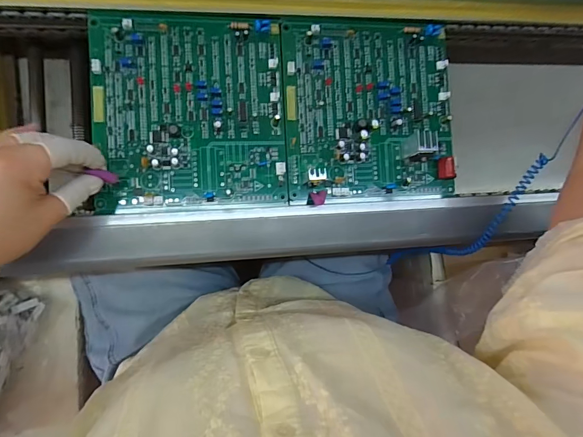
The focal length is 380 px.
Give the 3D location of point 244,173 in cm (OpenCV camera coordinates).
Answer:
(-4.7, -4.4, 37.1)

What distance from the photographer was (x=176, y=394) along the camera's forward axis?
25.5cm

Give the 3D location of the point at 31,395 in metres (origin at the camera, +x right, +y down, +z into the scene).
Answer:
(-0.361, 0.246, 0.520)

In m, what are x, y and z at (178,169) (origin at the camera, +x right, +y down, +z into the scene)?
(-0.108, -0.047, 0.360)

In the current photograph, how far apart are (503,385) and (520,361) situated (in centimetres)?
3.4

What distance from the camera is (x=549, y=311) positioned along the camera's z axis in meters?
0.247

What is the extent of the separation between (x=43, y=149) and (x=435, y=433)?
12.33 inches

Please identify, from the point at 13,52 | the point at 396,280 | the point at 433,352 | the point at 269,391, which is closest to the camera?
the point at 269,391

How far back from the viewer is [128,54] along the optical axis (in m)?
0.357

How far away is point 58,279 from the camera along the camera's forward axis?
1.794ft

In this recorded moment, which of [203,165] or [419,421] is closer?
[419,421]

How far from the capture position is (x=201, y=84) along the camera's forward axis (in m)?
0.366

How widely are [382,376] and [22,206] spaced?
276mm

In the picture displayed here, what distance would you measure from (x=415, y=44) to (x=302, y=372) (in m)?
0.346

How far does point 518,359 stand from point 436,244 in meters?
0.159

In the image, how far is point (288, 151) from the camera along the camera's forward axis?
14.89 inches

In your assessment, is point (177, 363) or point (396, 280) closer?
point (177, 363)

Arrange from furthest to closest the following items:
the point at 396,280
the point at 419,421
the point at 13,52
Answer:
the point at 396,280 > the point at 13,52 > the point at 419,421

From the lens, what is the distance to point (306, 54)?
38.3cm

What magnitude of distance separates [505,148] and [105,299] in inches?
22.86

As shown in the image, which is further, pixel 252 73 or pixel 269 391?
pixel 252 73

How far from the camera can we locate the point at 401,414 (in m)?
0.230

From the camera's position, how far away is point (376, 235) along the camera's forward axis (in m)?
0.379
